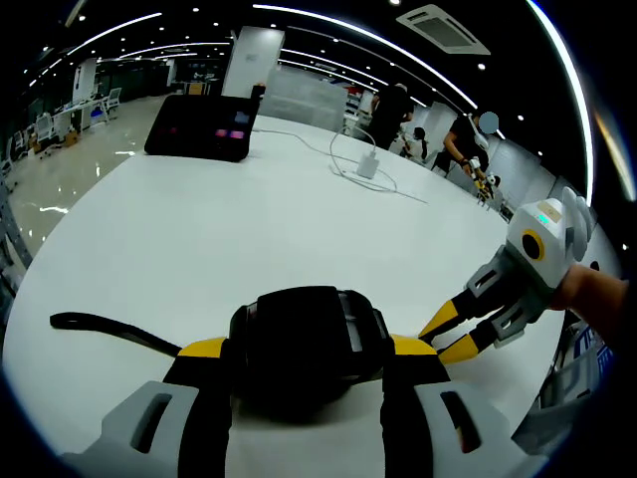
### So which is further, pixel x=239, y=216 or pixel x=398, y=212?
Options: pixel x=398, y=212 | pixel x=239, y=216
pixel x=398, y=212

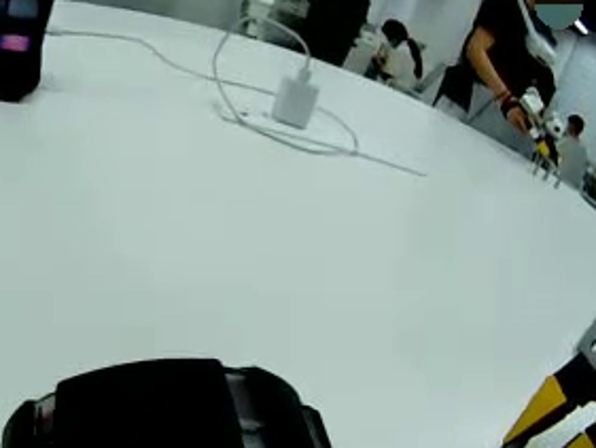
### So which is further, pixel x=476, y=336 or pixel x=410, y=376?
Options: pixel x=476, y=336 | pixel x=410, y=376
pixel x=476, y=336

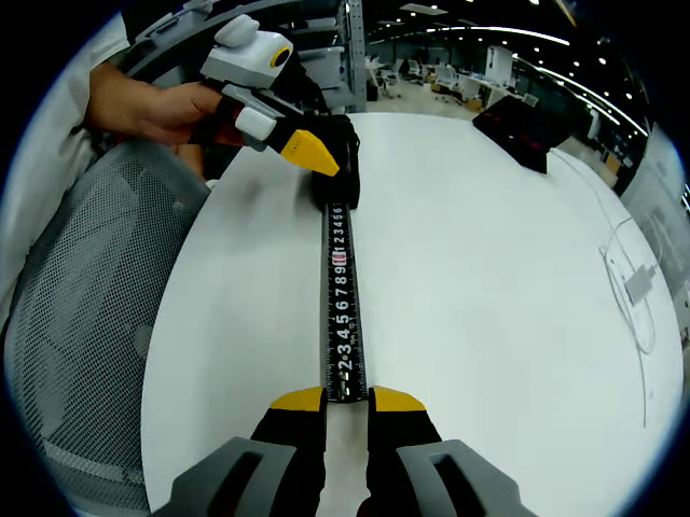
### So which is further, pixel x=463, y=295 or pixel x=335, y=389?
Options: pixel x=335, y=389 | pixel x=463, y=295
pixel x=463, y=295

